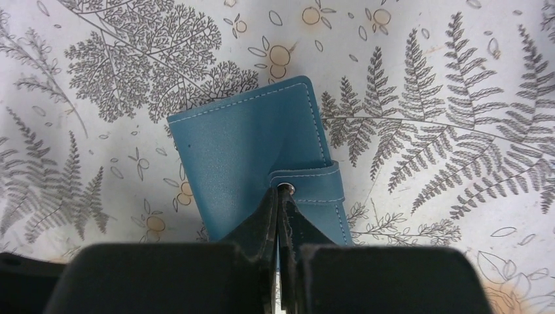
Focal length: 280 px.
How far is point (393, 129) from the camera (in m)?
0.148
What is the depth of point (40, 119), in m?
0.175
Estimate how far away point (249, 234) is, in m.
0.085
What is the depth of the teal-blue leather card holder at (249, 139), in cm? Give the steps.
True span ≈ 7.8 cm
Edge pixels: (195, 200), (330, 158)
Span in pixels = √((330 - 195)² + (200 - 158)²) = 141 px
Distance from the camera = focal length × true span / span in pixels = 280 × 7.8 / 141 = 15.5 cm
